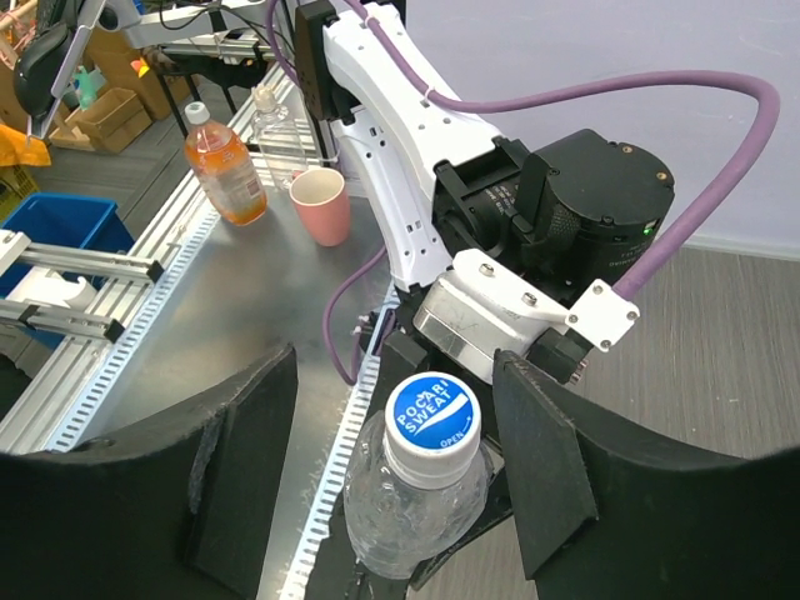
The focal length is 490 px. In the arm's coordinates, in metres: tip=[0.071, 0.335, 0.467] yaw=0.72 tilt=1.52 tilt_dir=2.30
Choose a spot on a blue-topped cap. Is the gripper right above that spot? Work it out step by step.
Blue-topped cap: at (431, 416)
Where the gripper would land: (428, 576)
Gap right in the picture ≈ 0.011 m
Gap up in the picture ≈ -0.016 m (as if seen from straight overhead; perspective puts the point's pixel above the landing spot)
Picture right, in the arm's axes = (cos(yaw), sin(yaw)) = (cos(0.72), sin(0.72)) = (0.752, 0.659)
Picture up, in the arm's axes = (-sin(yaw), cos(yaw)) = (-0.659, 0.752)
Move = gap right × picture right + gap up × picture up = 0.011 × (0.752, 0.659) + (-0.016) × (-0.659, 0.752) = (0.019, -0.005) m
Goal = tip + move = (0.071, 0.335) + (0.019, -0.005) = (0.090, 0.330) m
Distance to move = √(0.019² + (-0.005)²) = 0.01965 m
Lined up (within 0.02 m)? 0.01965 < 0.02, so yes
